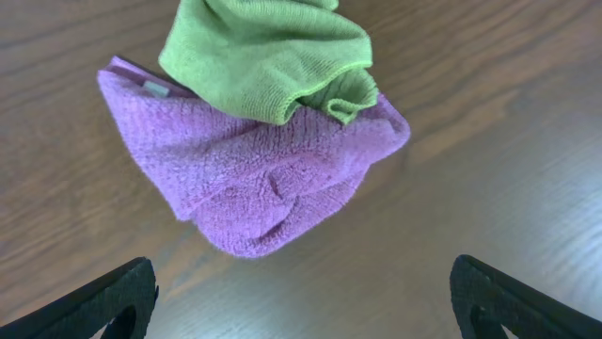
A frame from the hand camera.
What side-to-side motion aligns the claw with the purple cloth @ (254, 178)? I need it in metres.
left by 0.029m

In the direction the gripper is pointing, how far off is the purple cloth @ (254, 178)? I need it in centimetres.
10.4cm

